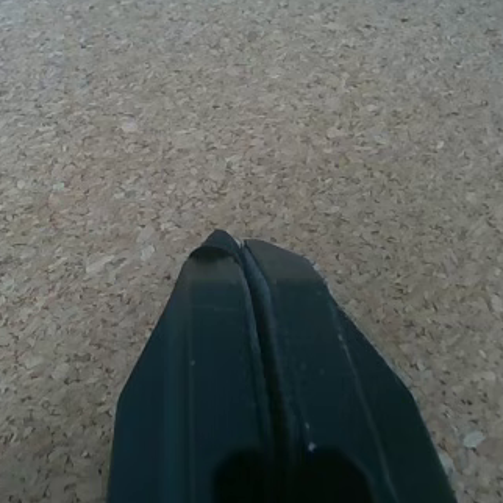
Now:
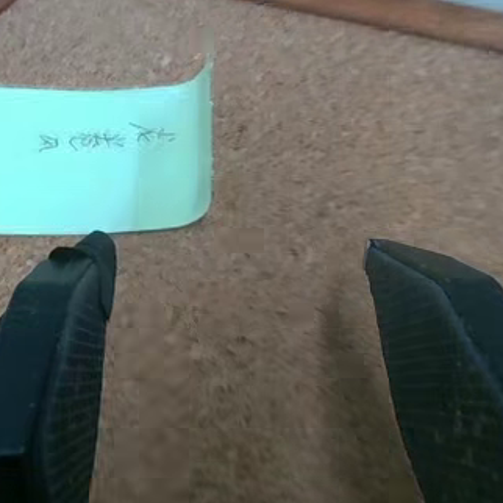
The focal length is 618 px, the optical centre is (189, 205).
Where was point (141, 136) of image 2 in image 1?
out of view
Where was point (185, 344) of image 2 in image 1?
[325, 21]
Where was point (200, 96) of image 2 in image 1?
out of view
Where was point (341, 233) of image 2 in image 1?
out of view
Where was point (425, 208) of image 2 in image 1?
out of view
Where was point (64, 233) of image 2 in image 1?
out of view
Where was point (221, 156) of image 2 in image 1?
out of view
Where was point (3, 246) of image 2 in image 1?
out of view
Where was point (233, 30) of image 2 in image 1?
out of view
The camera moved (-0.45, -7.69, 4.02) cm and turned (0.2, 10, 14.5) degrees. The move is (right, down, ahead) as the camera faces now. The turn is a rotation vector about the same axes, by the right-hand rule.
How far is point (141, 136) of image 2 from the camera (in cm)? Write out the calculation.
In image 1: out of view, so can't triangulate
Depth ≈ 15.7 cm
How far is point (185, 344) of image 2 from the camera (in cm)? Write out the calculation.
In image 1: (325, 21)
Lens distortion: small
Corrected for the turn = (325, 21) rotated by (-0.2, -10, -14.5) degrees = (167, 12)
Shift in y = 12 - 344 = -332 px
Pixels from centre = 12 - 205 = -193 px
Depth = (focal length × move down - pixels from centre × move ahead) / shift = (618 × (-7.69) - (-193) × 4.02) / (-332) = (-4752.42 - (-775.86)) / (-332) = -3976.56 / (-332) = 12.0 cm
